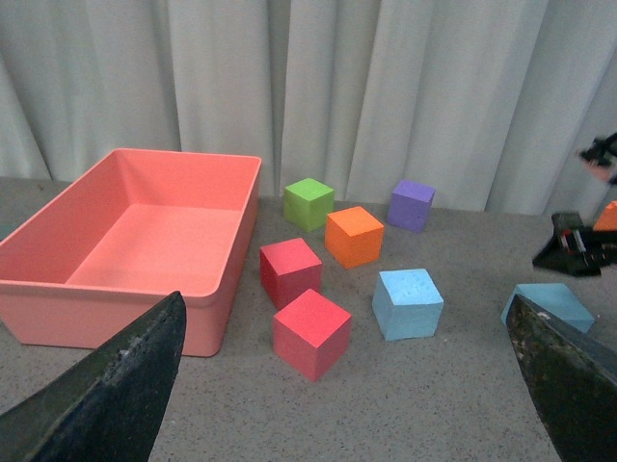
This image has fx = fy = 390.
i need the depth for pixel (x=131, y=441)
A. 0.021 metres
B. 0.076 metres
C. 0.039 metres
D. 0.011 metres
B
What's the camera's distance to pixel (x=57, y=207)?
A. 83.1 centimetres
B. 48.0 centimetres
B
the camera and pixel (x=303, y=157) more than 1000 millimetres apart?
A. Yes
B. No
B
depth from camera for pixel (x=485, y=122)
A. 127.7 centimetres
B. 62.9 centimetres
B
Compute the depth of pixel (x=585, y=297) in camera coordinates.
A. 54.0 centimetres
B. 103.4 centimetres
A
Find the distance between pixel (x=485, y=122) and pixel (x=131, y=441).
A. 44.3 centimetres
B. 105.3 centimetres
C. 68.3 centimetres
C
